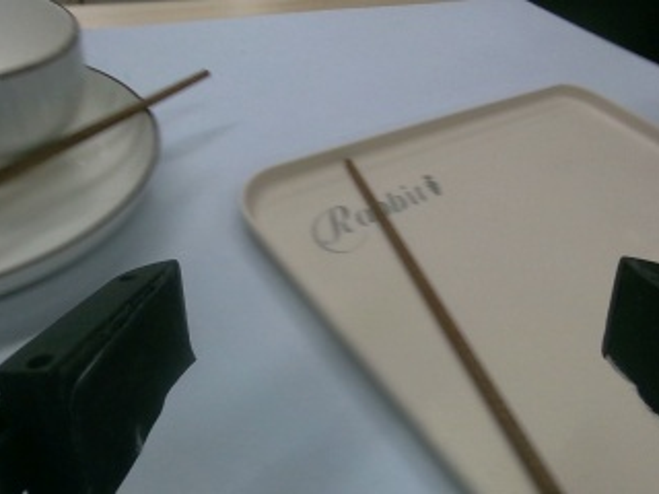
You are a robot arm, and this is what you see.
the point at column 153, row 227 camera distance ... 228mm
the point at column 386, row 126 minus the point at column 515, row 379 depth ... 136mm
the point at column 458, row 112 camera depth ... 337mm
further back: the point at column 155, row 52 or the point at column 404, row 289 ... the point at column 155, row 52
